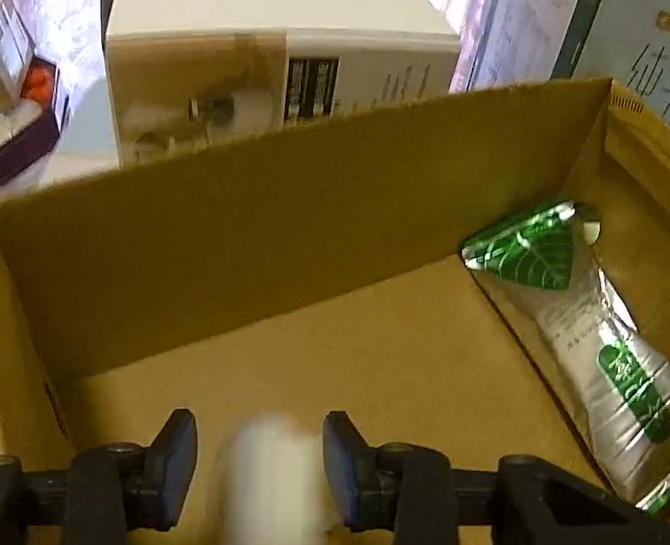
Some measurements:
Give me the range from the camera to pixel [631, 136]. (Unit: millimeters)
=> Roughly 267 mm from the viewpoint.
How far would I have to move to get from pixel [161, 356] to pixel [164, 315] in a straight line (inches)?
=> Close to 1.2 in.
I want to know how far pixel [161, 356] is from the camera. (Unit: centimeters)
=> I'd say 26.3 cm.
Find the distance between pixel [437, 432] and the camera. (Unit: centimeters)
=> Close to 26.0 cm.
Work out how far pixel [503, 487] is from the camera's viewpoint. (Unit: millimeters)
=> It's roughly 89 mm from the lens.
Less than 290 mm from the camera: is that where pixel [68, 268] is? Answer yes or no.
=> yes
